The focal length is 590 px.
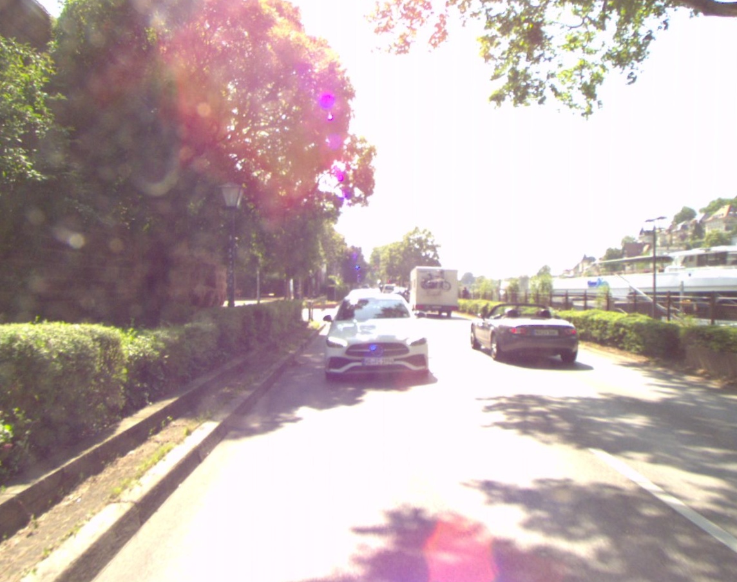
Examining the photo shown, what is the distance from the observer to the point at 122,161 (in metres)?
12.5

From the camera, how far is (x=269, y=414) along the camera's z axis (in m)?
7.94

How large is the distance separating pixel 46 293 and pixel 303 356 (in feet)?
25.8

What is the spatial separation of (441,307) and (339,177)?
1315 centimetres

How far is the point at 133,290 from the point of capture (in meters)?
23.1

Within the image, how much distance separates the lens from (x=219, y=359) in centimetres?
967

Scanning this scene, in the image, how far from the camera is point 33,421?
160 inches

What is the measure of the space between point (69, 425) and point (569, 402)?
6.59 meters

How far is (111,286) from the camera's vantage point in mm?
20841

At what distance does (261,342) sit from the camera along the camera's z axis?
43.4 feet

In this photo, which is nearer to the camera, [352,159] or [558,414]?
[558,414]

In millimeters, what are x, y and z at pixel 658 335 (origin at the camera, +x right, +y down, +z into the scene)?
(6061, 950, 12348)

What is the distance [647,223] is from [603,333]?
275 inches

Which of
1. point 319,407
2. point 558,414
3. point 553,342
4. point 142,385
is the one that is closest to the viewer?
point 142,385

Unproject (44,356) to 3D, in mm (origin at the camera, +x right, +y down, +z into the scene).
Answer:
(-2566, 517, 4613)

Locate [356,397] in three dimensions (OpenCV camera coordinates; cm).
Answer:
(-19, 164, 903)

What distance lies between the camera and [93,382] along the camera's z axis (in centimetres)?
497

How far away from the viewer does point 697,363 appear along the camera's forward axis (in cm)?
1088

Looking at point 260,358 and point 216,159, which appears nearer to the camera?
point 260,358

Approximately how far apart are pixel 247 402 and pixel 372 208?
10.9m

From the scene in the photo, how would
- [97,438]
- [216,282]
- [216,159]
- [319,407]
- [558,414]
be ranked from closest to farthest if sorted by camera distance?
[97,438] → [558,414] → [319,407] → [216,159] → [216,282]

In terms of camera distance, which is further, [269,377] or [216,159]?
[216,159]

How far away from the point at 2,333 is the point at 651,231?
19328mm
